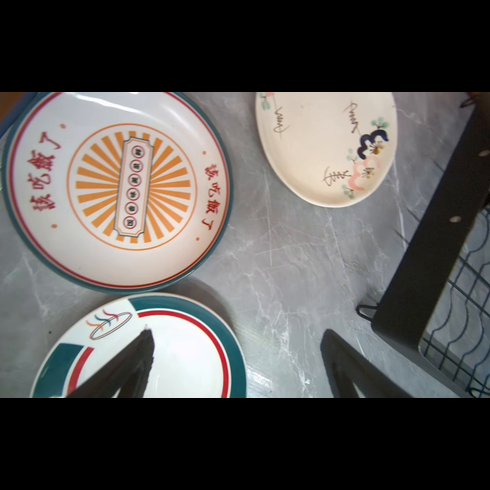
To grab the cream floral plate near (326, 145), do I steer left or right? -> right
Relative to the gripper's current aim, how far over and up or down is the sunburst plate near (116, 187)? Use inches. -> left 5.0; up 2.2
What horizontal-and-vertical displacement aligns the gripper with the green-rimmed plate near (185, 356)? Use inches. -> left 2.4; down 4.3
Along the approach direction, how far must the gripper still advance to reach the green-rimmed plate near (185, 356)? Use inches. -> 2.3
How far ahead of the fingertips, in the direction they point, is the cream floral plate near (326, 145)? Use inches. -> 7.6
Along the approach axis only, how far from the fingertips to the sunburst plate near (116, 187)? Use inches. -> 4.7
